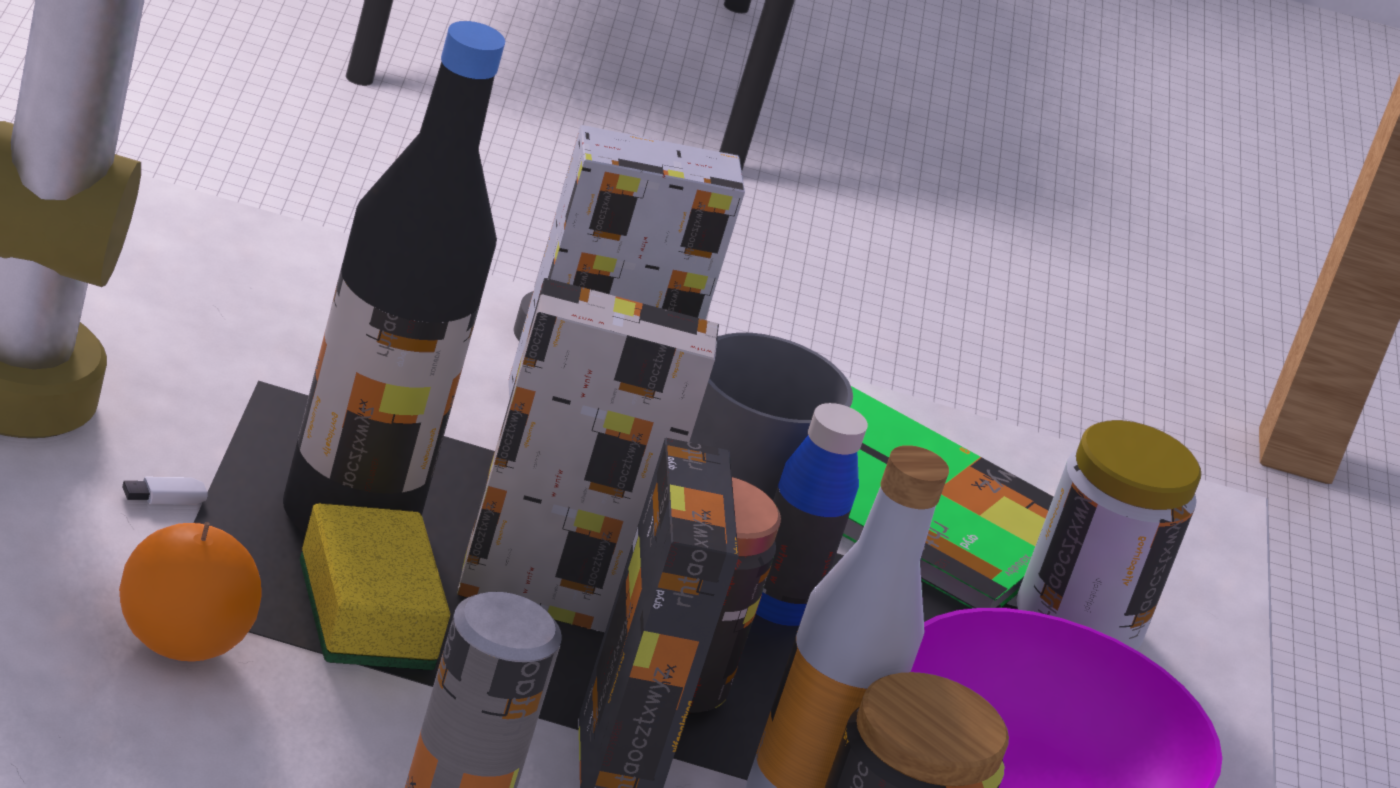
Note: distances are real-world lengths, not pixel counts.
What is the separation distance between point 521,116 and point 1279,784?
3.648 feet

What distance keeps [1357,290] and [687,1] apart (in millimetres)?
946

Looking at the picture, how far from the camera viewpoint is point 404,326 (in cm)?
213.0

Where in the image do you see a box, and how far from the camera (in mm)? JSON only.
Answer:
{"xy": [584, 448], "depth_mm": 2142}

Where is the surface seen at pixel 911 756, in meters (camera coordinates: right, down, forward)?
(0.102, 0.174, 1.956)

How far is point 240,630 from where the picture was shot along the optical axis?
2.061 m

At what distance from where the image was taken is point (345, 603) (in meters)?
2.095

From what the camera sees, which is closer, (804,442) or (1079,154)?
(804,442)

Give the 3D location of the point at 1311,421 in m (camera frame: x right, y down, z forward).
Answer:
(0.577, 0.026, 3.842)

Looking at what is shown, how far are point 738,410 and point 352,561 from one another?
0.793 ft

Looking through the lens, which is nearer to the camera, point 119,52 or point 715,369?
point 119,52

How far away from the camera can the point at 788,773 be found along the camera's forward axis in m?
2.049

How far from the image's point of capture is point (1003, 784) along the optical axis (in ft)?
7.129

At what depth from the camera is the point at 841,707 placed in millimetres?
2021

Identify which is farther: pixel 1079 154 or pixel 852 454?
pixel 1079 154

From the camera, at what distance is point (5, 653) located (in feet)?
6.722

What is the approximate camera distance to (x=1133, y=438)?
228.3 cm

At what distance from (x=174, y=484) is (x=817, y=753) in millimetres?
400
